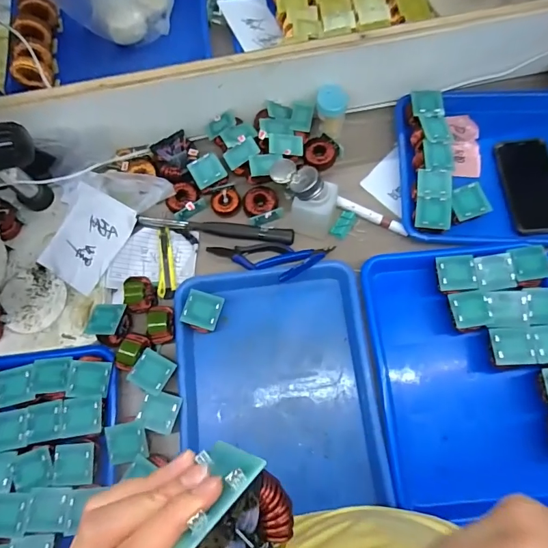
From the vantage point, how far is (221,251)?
0.618 m

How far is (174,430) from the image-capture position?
508 millimetres

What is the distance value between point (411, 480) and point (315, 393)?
5.93 inches

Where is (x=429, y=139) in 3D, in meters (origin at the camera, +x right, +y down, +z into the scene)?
(0.225, -0.195, 0.597)

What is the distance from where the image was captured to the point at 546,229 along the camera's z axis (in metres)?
0.621

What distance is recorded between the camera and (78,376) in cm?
51.3

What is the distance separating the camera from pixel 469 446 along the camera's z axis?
519 millimetres

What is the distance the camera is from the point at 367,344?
21.08 inches

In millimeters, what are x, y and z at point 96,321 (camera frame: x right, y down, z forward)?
(-233, 62, 540)

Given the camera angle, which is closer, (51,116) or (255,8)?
(51,116)

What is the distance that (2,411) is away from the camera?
51.5 centimetres

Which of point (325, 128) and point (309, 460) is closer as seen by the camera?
point (309, 460)

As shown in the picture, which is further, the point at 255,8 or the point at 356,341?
the point at 255,8

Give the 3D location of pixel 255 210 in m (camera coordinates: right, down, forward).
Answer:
(-0.027, -0.094, 0.608)

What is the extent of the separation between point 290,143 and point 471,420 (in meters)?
0.450

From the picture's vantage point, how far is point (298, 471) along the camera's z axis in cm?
51.7

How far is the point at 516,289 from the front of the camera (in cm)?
53.0

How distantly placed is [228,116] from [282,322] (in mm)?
321

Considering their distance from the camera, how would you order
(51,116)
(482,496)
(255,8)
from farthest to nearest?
(255,8), (51,116), (482,496)

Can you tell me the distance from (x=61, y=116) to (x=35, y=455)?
448 millimetres

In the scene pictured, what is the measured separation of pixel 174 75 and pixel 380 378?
49.2 centimetres

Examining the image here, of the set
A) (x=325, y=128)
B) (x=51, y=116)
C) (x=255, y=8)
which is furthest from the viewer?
(x=255, y=8)

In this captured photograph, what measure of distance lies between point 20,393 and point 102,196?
0.279 m
